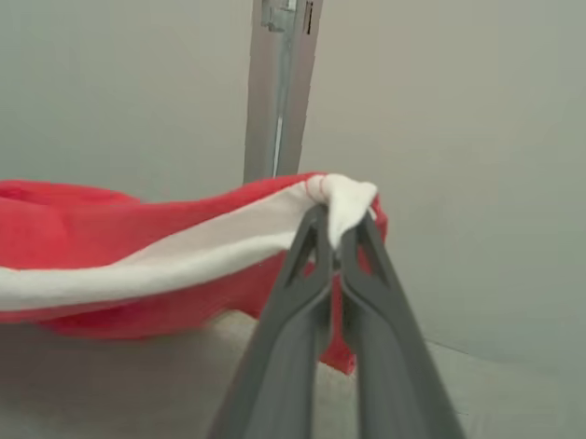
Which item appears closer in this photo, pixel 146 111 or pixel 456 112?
pixel 456 112

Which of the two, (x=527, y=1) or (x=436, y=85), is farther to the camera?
(x=436, y=85)

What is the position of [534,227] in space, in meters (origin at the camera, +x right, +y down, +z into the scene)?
(0.271, 0.010, 0.503)

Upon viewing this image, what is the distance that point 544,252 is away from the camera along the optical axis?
512mm

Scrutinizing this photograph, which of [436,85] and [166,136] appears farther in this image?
[166,136]

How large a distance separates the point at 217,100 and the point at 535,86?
349mm

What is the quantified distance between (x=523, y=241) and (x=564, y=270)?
58 mm

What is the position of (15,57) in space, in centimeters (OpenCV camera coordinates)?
(-36.1, -21.1, 59.4)

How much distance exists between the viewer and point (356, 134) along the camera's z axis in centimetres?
51.9

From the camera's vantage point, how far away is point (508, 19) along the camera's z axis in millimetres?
417

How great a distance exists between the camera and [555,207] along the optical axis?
48.5cm

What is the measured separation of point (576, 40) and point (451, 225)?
0.232 m

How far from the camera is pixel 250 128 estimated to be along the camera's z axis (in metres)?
0.550

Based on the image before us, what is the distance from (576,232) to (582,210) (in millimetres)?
28

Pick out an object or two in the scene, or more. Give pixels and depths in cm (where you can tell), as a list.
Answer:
- metal post (283,15): 47.8 cm
- garment (3,240)

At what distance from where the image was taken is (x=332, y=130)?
0.525 meters

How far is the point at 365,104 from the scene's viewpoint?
49.9 cm

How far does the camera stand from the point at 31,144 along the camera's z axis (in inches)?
25.81
